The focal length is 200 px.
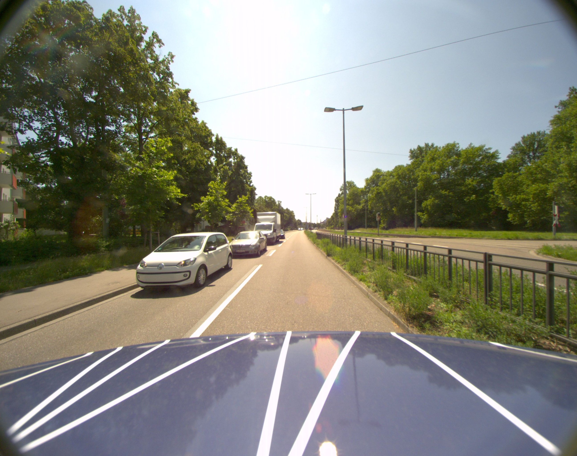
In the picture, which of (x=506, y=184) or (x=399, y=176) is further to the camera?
(x=399, y=176)

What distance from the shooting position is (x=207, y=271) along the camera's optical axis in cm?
592

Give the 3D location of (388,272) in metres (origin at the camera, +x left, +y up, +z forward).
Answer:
(-2.97, -1.26, 6.08)

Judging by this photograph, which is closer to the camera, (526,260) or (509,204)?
(526,260)

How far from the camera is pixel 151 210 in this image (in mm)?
10988

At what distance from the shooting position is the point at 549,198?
1182 inches

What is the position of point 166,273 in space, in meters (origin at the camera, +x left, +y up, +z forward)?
(3.00, -1.04, 4.92)

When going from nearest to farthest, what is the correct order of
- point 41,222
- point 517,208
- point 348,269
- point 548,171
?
point 348,269, point 548,171, point 517,208, point 41,222

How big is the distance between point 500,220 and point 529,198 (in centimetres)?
1735

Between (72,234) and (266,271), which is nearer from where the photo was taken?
(266,271)

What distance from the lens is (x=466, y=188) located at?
48.1 metres

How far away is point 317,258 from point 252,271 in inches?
159

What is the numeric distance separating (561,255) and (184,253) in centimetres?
1629

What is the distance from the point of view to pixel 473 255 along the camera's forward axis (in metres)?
11.6

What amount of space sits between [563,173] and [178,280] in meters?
48.2

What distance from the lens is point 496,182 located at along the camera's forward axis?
122 feet

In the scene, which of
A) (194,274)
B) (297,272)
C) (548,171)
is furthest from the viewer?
(548,171)

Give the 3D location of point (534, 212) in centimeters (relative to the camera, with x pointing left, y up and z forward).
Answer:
(-4397, 312, 3633)

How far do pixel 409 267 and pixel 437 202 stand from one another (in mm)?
56172

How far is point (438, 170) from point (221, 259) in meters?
65.1

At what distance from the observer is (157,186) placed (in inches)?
403

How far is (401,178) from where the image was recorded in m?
63.7

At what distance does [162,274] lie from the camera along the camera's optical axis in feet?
16.0
